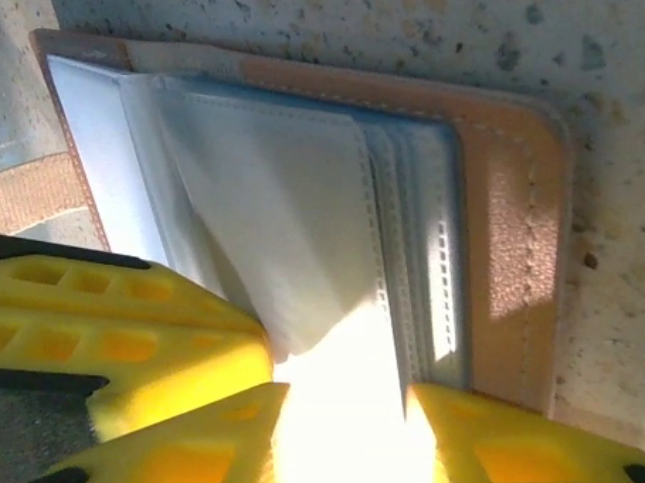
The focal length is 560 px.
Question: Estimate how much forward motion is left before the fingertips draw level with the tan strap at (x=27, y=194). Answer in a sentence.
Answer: For the fingertips to be even with the tan strap at (x=27, y=194), the arm must advance 9 cm.

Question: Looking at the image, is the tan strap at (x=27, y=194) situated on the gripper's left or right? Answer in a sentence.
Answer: Aligning the TCP with the tan strap at (x=27, y=194) requires a shift to the left.

